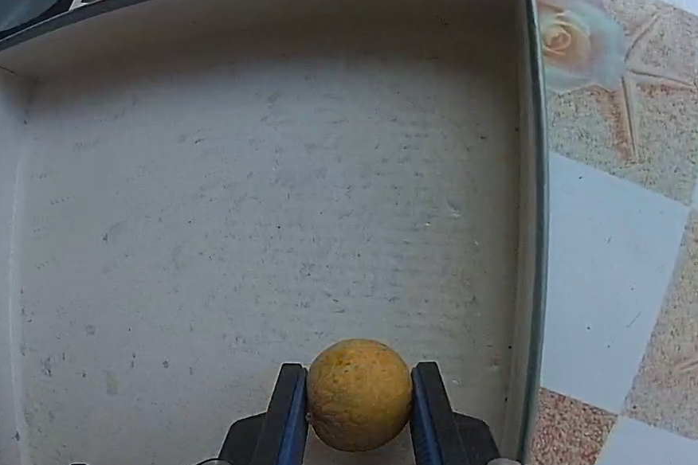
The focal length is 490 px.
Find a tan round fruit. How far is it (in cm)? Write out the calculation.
Position in the image: (357, 382)
Endpoints: (307, 395), (410, 395)
Size in the image = 410 − 307 = 103 px
True size ≈ 2.4 cm
Distance from the camera = focal length × true size ÷ size in the image = 490 × 2.4 ÷ 103 = 11.4 cm
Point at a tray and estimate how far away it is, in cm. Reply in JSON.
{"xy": [219, 174], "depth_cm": 15.0}
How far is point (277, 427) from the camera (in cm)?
9.2
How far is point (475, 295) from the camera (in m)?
0.131
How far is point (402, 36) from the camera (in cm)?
13.6
